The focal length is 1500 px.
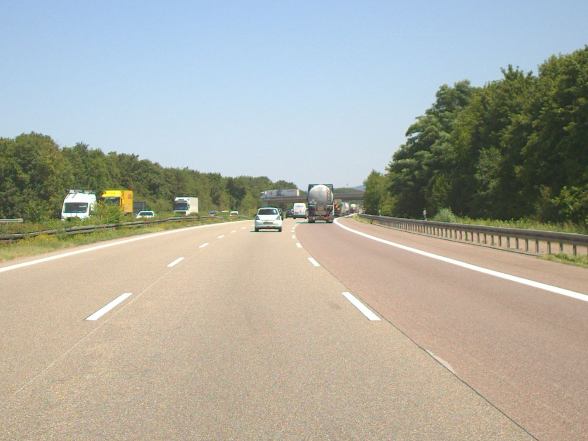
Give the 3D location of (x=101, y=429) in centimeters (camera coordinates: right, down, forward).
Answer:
(-134, 144, 1031)

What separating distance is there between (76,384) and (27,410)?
5.21 ft

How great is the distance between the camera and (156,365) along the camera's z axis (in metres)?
14.3

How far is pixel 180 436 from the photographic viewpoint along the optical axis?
9.94m

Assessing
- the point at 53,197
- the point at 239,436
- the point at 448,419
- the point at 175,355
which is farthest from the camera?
the point at 53,197

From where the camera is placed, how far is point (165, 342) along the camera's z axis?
1666cm

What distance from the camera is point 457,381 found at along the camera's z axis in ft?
42.7

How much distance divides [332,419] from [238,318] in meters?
9.39

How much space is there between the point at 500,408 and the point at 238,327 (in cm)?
762

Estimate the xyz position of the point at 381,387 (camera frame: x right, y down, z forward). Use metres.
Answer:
(0.73, 1.39, 12.55)

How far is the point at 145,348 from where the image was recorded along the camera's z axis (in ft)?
52.3

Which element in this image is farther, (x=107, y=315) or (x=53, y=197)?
(x=53, y=197)

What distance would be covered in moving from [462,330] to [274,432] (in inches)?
332

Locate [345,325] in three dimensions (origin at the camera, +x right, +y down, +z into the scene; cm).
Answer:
(65, 133, 1915)

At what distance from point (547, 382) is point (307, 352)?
3199mm

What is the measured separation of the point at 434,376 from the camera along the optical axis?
13.4 m

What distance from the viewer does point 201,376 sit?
1331 cm

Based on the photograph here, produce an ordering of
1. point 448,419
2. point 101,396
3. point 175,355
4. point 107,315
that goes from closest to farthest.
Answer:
point 448,419 → point 101,396 → point 175,355 → point 107,315

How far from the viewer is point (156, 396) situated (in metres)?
12.0

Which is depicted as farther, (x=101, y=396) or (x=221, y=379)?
(x=221, y=379)

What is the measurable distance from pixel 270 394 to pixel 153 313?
8849mm

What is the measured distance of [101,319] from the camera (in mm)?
19673

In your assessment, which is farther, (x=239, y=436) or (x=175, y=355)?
(x=175, y=355)
